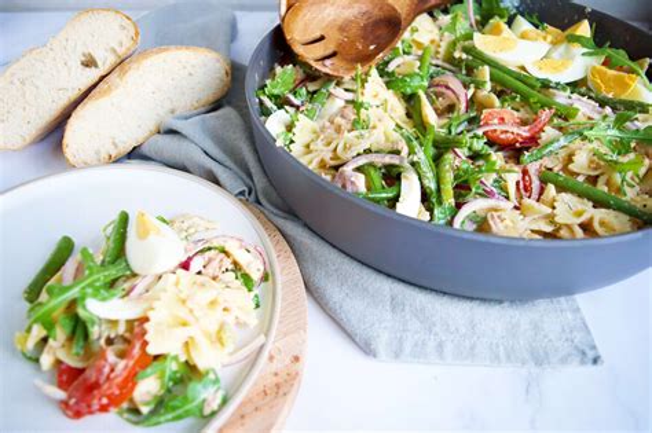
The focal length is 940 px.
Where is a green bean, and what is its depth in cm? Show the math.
Location: (531, 94)
Endpoints: (490, 73), (575, 116)
Size in the image = √((575 - 490)² + (116 - 73)²) = 95 px
Actual size ≈ 6.3 cm
Distance = focal length × actual size / size in the image = 940 × 6.3 / 95 = 62.3 cm
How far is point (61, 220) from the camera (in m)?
0.544
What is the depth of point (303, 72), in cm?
62.6
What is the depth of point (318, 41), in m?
0.626
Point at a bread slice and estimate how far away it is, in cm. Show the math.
Location: (143, 101)
Endpoints: (63, 149), (220, 55)
Size in the image = √((220 - 63)² + (149 - 55)²) = 183 px
Actual size ≈ 12.1 cm
Distance = focal length × actual size / size in the image = 940 × 12.1 / 183 = 62.2 cm
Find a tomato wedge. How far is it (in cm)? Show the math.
Location: (107, 380)
Endpoints: (66, 415), (146, 344)
Size in the image = √((146 - 66)² + (415 - 344)²) = 107 px
Actual size ≈ 5.2 cm
Distance = focal length × actual size / size in the image = 940 × 5.2 / 107 = 45.7 cm
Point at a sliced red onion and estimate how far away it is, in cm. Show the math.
Location: (477, 208)
Endpoints: (453, 221), (508, 201)
Size in the image = √((508 - 453)² + (221 - 201)²) = 59 px
Actual size ≈ 3.4 cm
Distance = focal length × actual size / size in the image = 940 × 3.4 / 59 = 54.2 cm
